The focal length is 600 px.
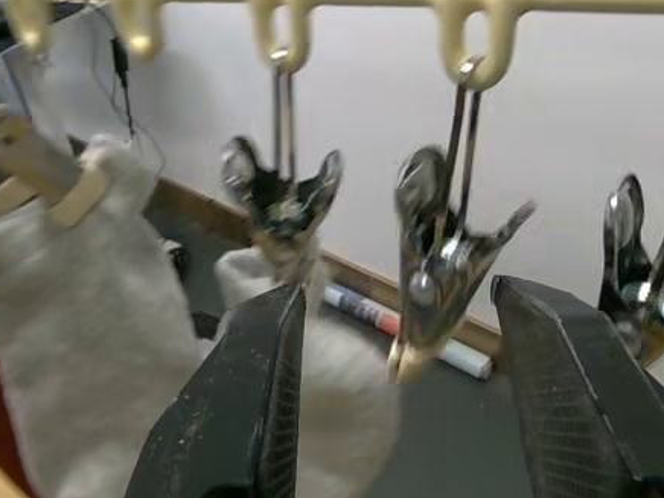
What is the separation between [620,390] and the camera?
6.7cm

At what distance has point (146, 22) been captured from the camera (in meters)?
0.184

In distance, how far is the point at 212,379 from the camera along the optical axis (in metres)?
0.073

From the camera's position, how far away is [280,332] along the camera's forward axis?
81 mm

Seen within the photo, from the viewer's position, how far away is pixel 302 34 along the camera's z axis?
0.582ft

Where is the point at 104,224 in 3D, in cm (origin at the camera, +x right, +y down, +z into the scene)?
(-7.9, -0.9, 21.0)

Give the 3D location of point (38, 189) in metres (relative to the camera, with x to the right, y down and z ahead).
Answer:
(-0.095, -0.019, 0.196)

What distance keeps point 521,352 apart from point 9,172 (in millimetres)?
170

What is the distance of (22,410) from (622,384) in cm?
21.5

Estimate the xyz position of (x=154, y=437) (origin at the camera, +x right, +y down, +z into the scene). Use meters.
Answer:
(-0.020, 0.021, 0.068)

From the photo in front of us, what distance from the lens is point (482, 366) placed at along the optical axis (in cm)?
111.0

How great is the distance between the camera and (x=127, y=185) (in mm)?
217

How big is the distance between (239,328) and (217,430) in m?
0.019

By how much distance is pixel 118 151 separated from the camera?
21.5cm

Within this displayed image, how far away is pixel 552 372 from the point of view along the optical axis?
78 millimetres

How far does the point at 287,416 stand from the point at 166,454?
0.017 metres

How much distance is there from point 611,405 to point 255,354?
4.2 cm
